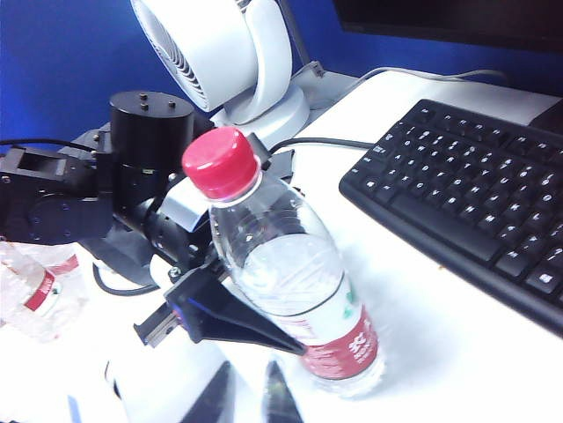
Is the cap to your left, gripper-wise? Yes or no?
yes
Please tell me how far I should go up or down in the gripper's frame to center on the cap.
up: 1.2 cm
